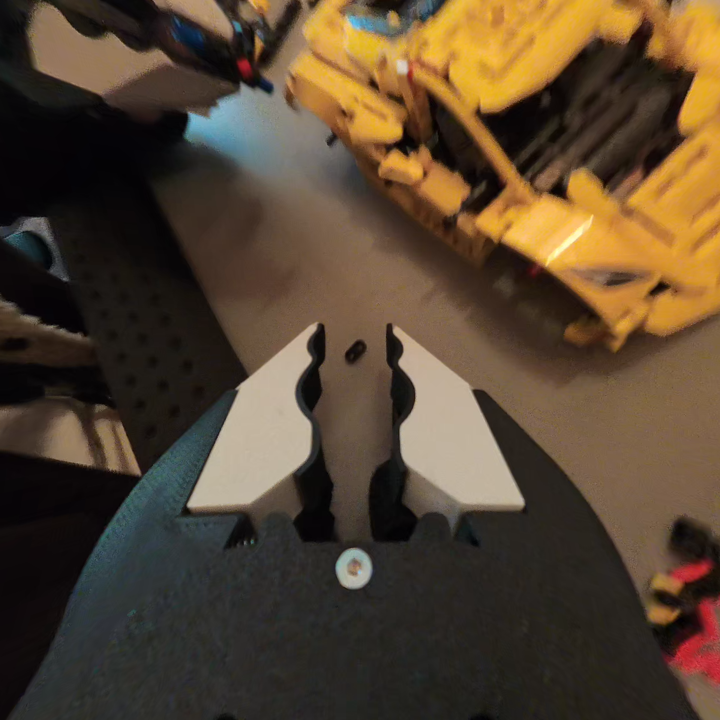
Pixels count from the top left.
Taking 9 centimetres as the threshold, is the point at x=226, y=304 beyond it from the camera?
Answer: yes
